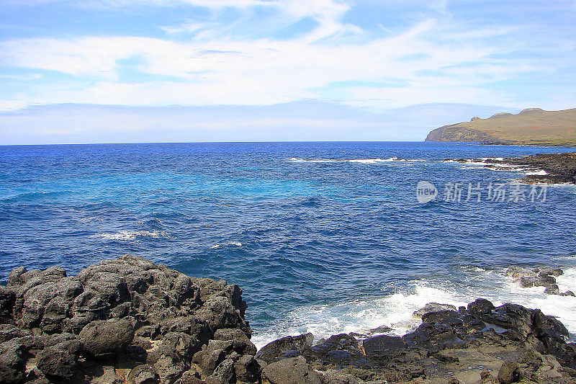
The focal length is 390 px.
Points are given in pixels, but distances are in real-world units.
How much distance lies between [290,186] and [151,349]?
51874 millimetres

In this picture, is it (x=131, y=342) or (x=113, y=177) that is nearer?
(x=131, y=342)

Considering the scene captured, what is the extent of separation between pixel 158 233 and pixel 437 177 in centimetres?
6133

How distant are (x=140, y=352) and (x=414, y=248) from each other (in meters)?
22.8

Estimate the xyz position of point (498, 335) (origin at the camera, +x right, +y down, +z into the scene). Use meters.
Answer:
(8.34, 5.67, 15.56)

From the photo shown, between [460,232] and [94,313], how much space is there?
30.8 meters

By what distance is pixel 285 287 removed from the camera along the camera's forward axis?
74.3 feet

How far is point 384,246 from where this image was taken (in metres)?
30.2

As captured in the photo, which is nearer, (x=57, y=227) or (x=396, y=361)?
(x=396, y=361)

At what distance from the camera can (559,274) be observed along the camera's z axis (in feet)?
76.0

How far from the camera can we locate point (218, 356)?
449 inches

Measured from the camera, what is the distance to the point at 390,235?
33.3m

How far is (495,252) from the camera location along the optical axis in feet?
93.1

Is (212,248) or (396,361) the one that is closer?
(396,361)

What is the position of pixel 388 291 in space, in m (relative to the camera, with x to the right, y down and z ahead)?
(5.57, 5.51, 21.81)

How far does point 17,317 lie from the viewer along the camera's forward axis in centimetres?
1305

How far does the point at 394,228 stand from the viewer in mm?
35781

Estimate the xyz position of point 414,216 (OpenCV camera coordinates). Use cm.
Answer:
(1329, 257, 4134)

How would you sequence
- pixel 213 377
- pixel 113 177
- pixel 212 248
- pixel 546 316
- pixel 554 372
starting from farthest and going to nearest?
pixel 113 177 > pixel 212 248 > pixel 546 316 > pixel 554 372 > pixel 213 377

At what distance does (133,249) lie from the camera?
28.2 m

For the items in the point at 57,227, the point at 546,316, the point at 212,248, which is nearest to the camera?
the point at 546,316

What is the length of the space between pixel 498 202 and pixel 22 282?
50.5 metres

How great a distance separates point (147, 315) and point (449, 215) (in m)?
36.7
